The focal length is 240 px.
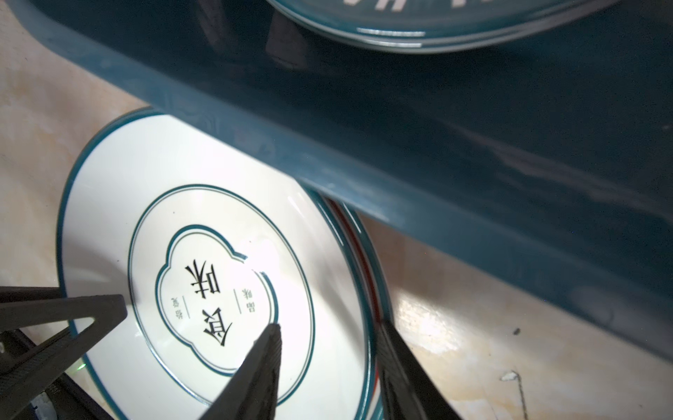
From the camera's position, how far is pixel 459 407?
0.12 m

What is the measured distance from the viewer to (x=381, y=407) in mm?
111

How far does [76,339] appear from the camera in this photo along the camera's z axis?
13.3cm

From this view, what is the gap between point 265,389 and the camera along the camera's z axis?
2.98 inches

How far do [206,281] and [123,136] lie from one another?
88mm

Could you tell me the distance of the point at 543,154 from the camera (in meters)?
0.09

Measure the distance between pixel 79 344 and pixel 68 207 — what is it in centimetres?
8.2

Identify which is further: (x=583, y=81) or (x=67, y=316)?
(x=67, y=316)

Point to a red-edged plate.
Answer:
[358,247]

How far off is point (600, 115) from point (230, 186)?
14.7 cm

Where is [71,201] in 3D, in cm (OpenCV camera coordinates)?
(-16.8, 0.1, 15.5)

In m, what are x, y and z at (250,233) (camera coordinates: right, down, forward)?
(-0.039, 0.016, 0.120)

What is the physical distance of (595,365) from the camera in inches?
3.74

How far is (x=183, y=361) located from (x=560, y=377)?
201 mm

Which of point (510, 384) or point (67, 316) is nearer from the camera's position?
point (510, 384)

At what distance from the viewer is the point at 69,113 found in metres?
0.18

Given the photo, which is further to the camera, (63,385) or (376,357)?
(63,385)

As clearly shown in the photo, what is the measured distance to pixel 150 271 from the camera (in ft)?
0.49
